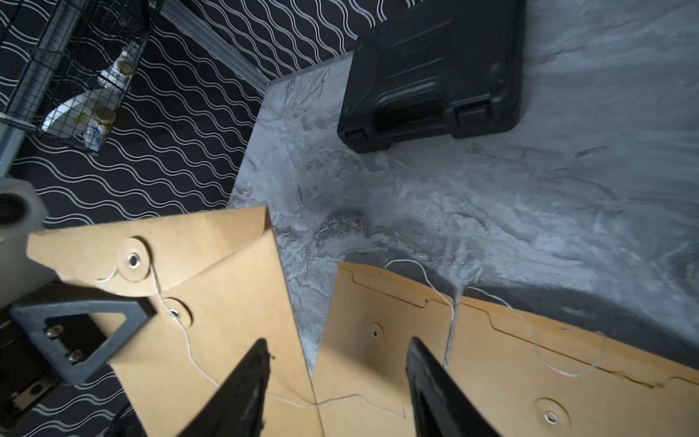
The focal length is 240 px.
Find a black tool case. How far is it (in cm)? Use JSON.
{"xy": [435, 81], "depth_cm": 29.8}
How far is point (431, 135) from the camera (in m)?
0.323
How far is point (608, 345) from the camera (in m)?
0.198
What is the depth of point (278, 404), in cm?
16.3
